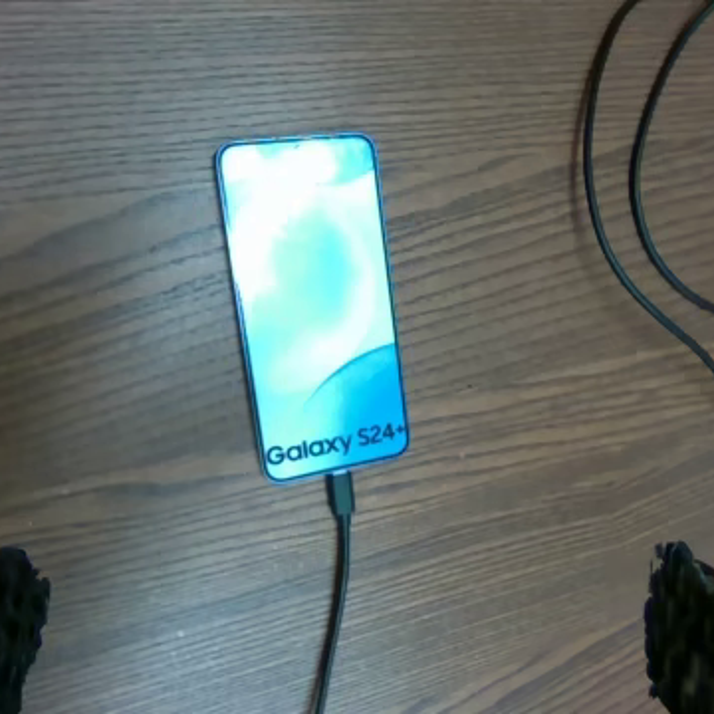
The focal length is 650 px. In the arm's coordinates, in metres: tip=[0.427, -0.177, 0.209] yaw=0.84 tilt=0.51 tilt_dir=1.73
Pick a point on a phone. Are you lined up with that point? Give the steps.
Phone: pixel (300, 191)
Going straight down, the gripper lands at: (194, 399)
Error right in the image ~ 0.048 m
Error up in the image ~ 0.097 m
Image right, in the arm's axes = (cos(yaw), sin(yaw)) = (cos(0.84), sin(0.84)) = (0.667, 0.745)
Image up, in the arm's axes = (-sin(yaw), cos(yaw)) = (-0.745, 0.667)
Move = error right * image right + error up * image up = 0.048 * (0.667, 0.745) + 0.097 * (-0.745, 0.667) = (-0.040, 0.100) m
Goal = tip + move = (0.427, -0.177) + (-0.040, 0.100) = (0.387, -0.077) m
Length of the move = sqrt((-0.040)**2 + 0.100**2) = 0.108 m
Lined up (within 0.02 m)? 0.108 >= 0.02, so no
